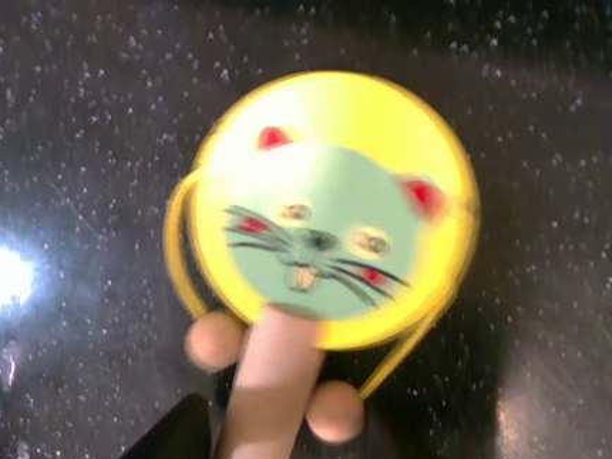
I need the width of the yellow rattle drum. Answer in a sentence. Answer: The real width of the yellow rattle drum is roughly 0.058 meters.
What's the camera's distance to the yellow rattle drum? Answer in a sentence. Answer: The camera is separated from the yellow rattle drum by 0.082 meters.
